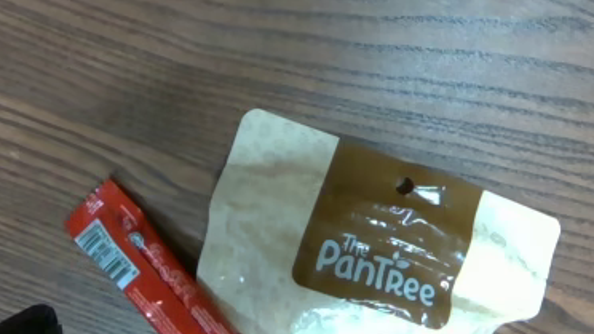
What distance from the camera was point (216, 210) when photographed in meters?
0.232

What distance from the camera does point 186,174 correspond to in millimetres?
240

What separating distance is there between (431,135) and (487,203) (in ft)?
0.130

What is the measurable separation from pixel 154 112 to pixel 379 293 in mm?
126

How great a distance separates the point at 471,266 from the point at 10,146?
0.699 feet

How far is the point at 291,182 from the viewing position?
227 millimetres

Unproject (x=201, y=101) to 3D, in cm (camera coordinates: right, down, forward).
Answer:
(-4.2, -2.9, 23.3)

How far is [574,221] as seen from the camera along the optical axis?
0.775ft

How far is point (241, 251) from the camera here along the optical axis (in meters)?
0.228

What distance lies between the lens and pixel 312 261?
221mm

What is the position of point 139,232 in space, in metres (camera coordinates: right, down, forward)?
(-0.070, 0.029, 0.236)

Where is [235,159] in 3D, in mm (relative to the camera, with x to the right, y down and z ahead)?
(-27, -4, 234)

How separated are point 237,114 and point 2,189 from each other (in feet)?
0.375

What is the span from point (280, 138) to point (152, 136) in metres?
0.058

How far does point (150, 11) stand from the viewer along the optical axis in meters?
0.227

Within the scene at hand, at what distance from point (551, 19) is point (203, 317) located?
201mm

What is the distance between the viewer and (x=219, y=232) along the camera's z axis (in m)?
0.232

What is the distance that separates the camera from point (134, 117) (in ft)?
0.774
